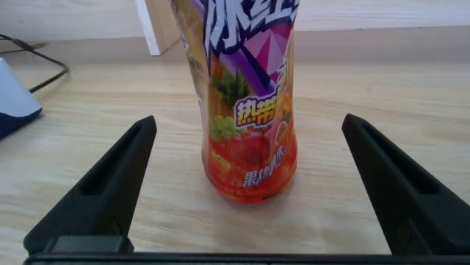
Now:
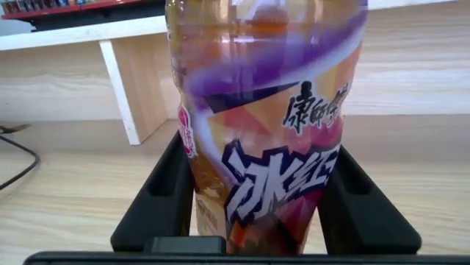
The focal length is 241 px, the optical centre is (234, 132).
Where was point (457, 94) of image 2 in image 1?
out of view
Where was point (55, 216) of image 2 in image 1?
[97, 105]
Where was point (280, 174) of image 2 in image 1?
moved
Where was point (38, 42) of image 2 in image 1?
out of view
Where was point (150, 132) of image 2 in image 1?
[168, 46]
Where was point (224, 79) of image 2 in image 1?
out of view
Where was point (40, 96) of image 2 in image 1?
[55, 13]
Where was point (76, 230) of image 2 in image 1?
[118, 113]
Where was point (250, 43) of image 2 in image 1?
out of view
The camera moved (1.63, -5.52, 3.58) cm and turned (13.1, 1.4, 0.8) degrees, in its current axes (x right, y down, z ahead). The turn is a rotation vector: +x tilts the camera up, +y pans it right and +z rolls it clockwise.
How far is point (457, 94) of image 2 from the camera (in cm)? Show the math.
Match in image 1: out of view, so can't triangulate
Depth ≈ 37.2 cm
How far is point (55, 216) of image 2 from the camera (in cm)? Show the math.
Match in image 1: (97, 105)
Lens distortion: small
Corrected for the turn = (97, 105) rotated by (-13.1, -1.4, -0.8) degrees = (89, 162)
Shift in y = 162 - 216 = -54 px
Pixels from centre = 162 - 132 = 30 px
Depth = (focal length × move down - pixels from centre × move ahead) / shift = (241 × (-5.52) - 30 × 3.58) / (-54) = (-1330.32 - 107.4) / (-54) = -1437.72 / (-54) = 26.6 cm
